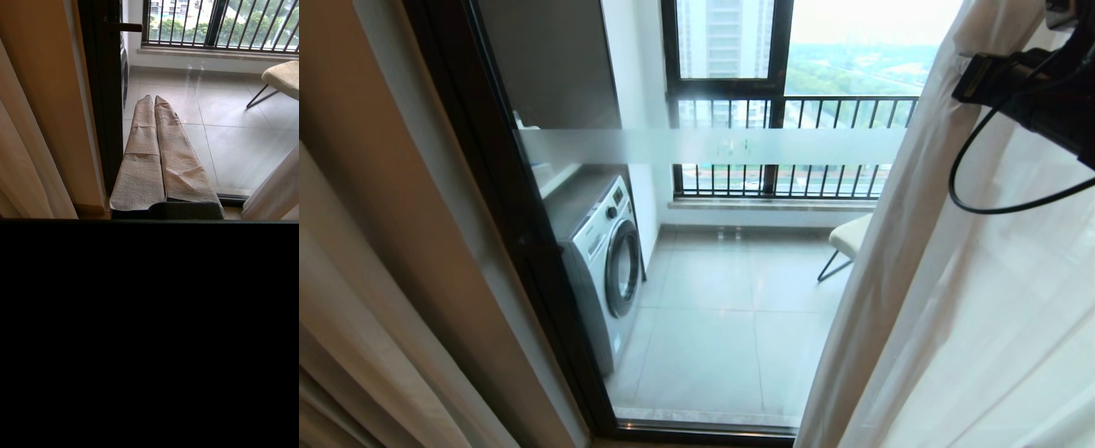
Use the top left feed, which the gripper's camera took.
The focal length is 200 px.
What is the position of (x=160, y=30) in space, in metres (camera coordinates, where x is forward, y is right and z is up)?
(2.023, 0.106, 0.789)

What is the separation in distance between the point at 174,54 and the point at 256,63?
0.80 m

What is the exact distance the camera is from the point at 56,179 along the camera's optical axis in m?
0.77

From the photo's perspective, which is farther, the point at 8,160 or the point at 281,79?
the point at 281,79

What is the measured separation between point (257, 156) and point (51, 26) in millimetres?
1513

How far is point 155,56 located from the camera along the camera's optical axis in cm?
205.7

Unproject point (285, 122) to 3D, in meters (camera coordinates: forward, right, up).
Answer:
(1.747, 1.122, -0.086)

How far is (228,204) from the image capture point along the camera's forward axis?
1.24 meters

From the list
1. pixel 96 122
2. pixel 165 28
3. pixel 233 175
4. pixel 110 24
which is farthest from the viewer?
pixel 165 28

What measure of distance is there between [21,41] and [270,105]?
1958mm

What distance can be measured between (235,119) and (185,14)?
3.417ft

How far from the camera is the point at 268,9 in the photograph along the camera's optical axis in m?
1.86

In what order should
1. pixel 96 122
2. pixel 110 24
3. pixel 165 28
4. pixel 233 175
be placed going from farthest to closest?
pixel 165 28 > pixel 233 175 > pixel 96 122 > pixel 110 24

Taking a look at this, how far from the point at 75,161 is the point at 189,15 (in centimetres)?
167.9

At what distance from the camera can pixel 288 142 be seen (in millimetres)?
1596

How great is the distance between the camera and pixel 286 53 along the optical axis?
2061 mm

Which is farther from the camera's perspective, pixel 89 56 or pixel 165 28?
pixel 165 28

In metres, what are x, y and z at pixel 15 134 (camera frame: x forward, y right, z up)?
(0.572, -0.388, -0.066)

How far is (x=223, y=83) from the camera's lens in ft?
6.74

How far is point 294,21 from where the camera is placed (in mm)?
1915

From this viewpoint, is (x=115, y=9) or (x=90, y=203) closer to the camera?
(x=115, y=9)

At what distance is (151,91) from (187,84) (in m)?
0.37

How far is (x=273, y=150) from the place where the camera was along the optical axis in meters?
1.54
